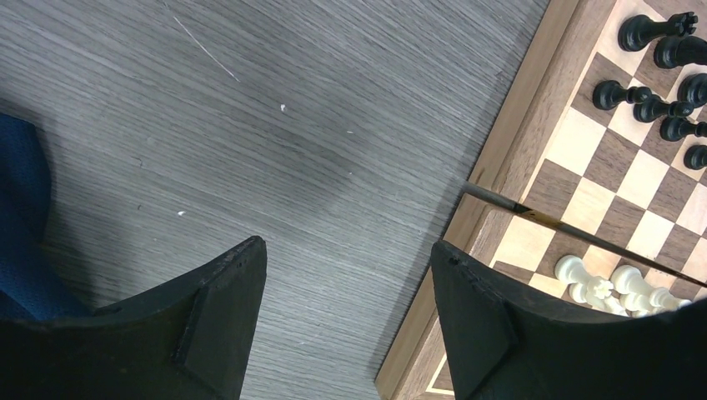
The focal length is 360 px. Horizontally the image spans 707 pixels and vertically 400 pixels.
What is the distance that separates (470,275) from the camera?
100mm

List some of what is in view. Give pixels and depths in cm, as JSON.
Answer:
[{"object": "tabletop", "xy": [250, 125], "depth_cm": 17.6}]

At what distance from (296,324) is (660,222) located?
24.2 cm

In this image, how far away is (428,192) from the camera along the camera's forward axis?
21.1 cm

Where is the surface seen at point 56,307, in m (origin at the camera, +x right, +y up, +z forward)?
(-0.118, -0.042, 0.142)

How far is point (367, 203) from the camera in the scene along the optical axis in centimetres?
20.3

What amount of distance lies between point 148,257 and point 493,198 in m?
0.197

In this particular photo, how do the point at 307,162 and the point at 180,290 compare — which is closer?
the point at 180,290

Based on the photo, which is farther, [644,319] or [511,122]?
[511,122]

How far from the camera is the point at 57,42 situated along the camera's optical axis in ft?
0.481

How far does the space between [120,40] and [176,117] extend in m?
0.037

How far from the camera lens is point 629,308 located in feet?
0.782

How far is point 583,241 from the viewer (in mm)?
219

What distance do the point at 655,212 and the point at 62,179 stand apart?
33.2cm

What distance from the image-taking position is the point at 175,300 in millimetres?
80

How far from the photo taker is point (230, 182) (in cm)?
18.1

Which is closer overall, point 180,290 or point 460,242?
point 180,290

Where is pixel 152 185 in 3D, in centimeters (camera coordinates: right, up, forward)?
(-9.6, 0.8, 17.2)
